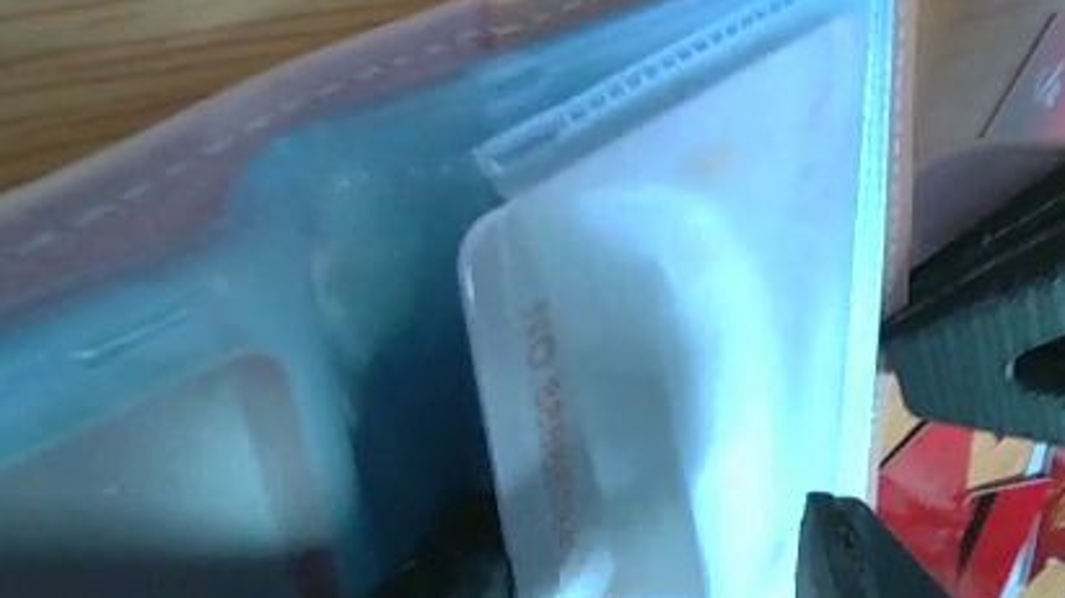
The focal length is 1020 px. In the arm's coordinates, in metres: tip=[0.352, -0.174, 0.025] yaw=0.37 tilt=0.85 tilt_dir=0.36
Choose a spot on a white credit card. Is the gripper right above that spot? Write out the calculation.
White credit card: at (664, 355)
Going straight down, the gripper lands at: (615, 519)
Offset right in the image ≈ 0.009 m
Offset up in the image ≈ 0.014 m
Image right, in the arm's axes = (cos(yaw), sin(yaw)) = (cos(0.37), sin(0.37)) = (0.932, 0.362)
Image up, in the arm's axes = (-sin(yaw), cos(yaw)) = (-0.362, 0.932)
Move = offset right · image right + offset up · image up = 0.009 · (0.932, 0.362) + 0.014 · (-0.362, 0.932) = (0.003, 0.016) m
Target = tip + move = (0.352, -0.174) + (0.003, 0.016) = (0.355, -0.158) m
Length of the move = √(0.003² + 0.016²) = 0.016 m
Lined up (within 0.02 m)? 0.016 < 0.02, so yes
